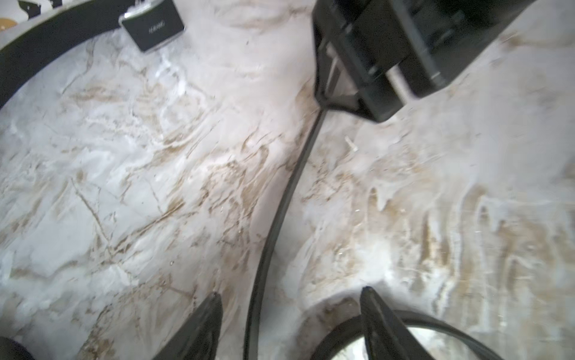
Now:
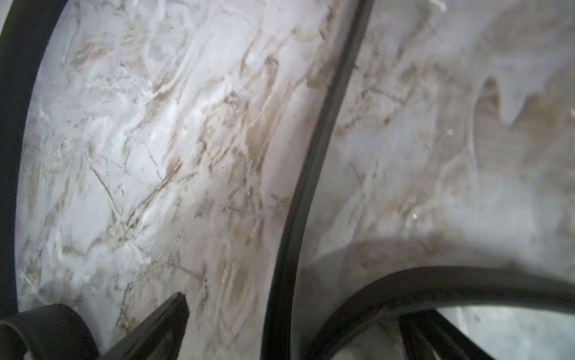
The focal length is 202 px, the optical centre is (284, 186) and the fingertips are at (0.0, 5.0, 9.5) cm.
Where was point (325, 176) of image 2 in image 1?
[294, 226]
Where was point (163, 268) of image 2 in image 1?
[152, 289]
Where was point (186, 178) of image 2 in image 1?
[187, 215]
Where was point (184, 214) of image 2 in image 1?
[181, 243]
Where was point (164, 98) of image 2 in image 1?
[175, 151]
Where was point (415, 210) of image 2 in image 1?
[341, 250]
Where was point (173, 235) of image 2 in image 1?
[167, 260]
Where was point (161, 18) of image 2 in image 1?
[180, 94]
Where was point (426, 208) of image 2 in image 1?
[346, 249]
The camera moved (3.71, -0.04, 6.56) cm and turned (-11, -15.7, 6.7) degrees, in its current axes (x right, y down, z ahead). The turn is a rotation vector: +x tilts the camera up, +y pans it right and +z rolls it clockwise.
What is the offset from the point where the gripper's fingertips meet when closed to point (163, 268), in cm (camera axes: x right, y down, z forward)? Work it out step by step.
Same point in image 1: (152, 289)
Lens distortion: small
Without the rotation = (152, 289) rotated by (11, 15.7, -6.7) degrees = (235, 244)
Parallax in x = 235 - 163 = 72 px
Pixels from centre = 235 - 284 = -49 px
Depth = (focal length * move right - pixels from centre * move ahead) / parallax = (202 * 3.71 - (-49) * 6.56) / 72 = (749.42 - (-321.44)) / 72 = 1070.86 / 72 = 14.9 cm
Right of the camera: about -8.9 cm
Down from the camera: about 5.6 cm
From the fingertips = (right, down, depth) - fingertips = (-8.9, 5.6, 14.9) - (0.0, 5.0, 9.5) = (-8.9, 0.6, 5.4) cm
If I closed now, would that point be between the fingertips? no
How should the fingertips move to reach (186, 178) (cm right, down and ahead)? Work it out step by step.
Same point in image 1: (187, 215)
Lens distortion: small
Without the rotation = (187, 215) rotated by (11, 15.7, -6.7) degrees = (251, 182)
Parallax in x = 251 - 186 = 65 px
Pixels from centre = 251 - 284 = -33 px
Depth = (focal length * move right - pixels from centre * move ahead) / parallax = (202 * 3.71 - (-33) * 6.56) / 65 = (749.42 - (-216.48)) / 65 = 965.9 / 65 = 14.9 cm
Right of the camera = (x - centre x) * depth / focal length = (186 - 284) * 14.9 / 202 = -7.2 cm
Down from the camera = (y - centre y) * depth / focal length = (178 - 186) * 14.9 / 202 = -0.6 cm
From the fingertips = (right, down, depth) - fingertips = (-7.2, -0.6, 14.9) - (0.0, 5.0, 9.5) = (-7.2, -5.6, 5.4) cm
If I closed now, would that point be between the fingertips? no
